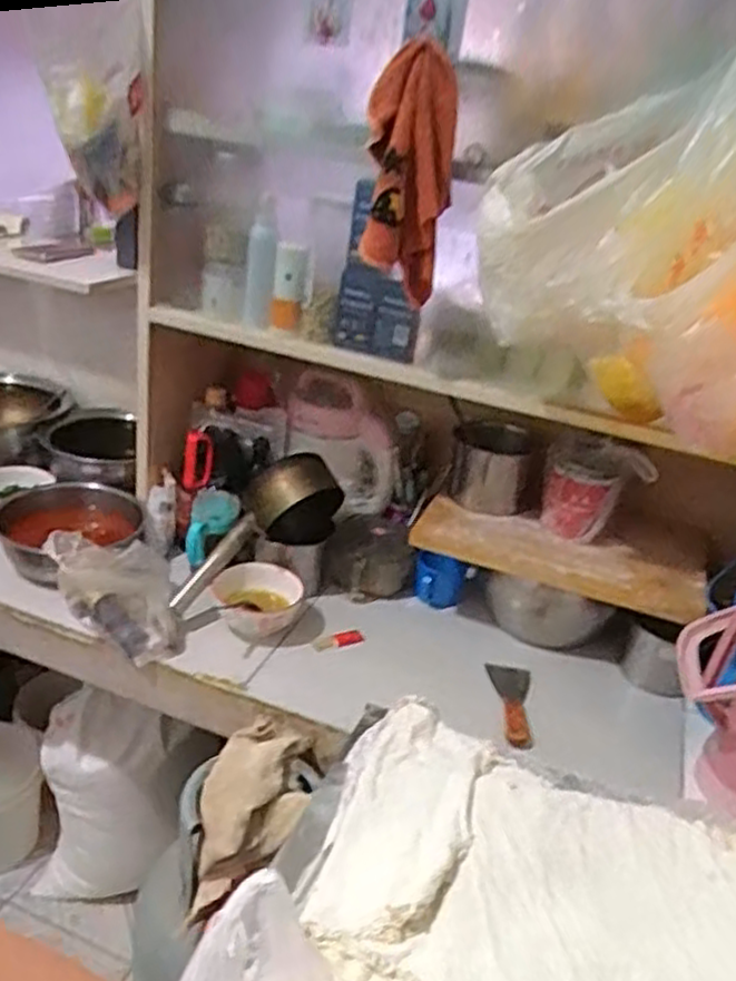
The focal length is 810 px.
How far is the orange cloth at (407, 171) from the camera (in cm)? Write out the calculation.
Opposite edges: (433, 38), (412, 303)
Actual size: about 32.7 cm
Apparent size = sqrt((433 - 412)^2 + (303 - 38)^2) = 266 px
Depth = focal length * actual size / apparent size = 810 * 32.7 / 266 = 99.6 cm
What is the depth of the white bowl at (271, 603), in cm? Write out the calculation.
Opposite edges: (214, 598), (305, 598)
Actual size: about 14.3 cm
Apparent size = 305 - 214 = 91 px
Depth = focal length * actual size / apparent size = 810 * 14.3 / 91 = 127.3 cm
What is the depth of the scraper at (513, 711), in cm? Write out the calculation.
Opposite edges: (504, 665), (528, 749)
Actual size: about 12.7 cm
Apparent size = sqrt((528 - 504)^2 + (749 - 665)^2) = 87 px
Depth = focal length * actual size / apparent size = 810 * 12.7 / 87 = 118.2 cm
